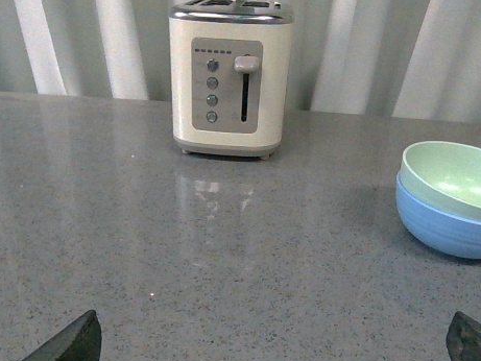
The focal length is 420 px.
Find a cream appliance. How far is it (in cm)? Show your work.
Position in the image: (230, 44)
Endpoints: (171, 72), (285, 81)
Span in pixels = sqrt((285 - 171)^2 + (81 - 72)^2) = 114 px
True span: about 14.2 cm
Distance from the camera = focal length * true span / span in pixels = 420 * 14.2 / 114 = 52.3 cm
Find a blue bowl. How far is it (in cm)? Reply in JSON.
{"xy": [459, 237], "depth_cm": 36.0}
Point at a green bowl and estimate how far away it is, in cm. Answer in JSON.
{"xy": [472, 183], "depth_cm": 43.8}
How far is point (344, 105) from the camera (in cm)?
79.3
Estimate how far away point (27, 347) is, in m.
0.282
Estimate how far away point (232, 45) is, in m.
0.481
